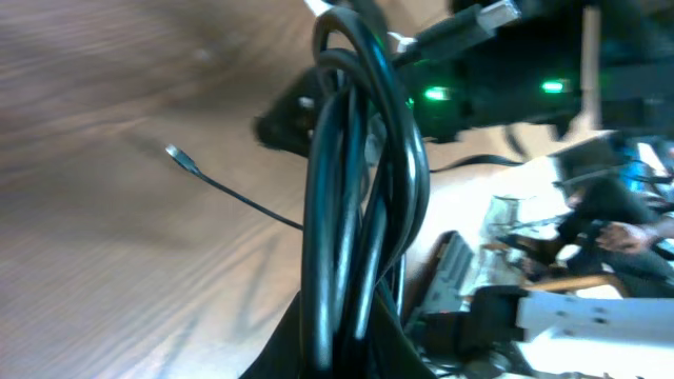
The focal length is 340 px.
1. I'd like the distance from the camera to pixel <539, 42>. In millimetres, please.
164 millimeters
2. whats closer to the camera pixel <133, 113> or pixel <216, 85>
Pixel <133, 113>
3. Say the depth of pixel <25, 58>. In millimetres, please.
298 millimeters
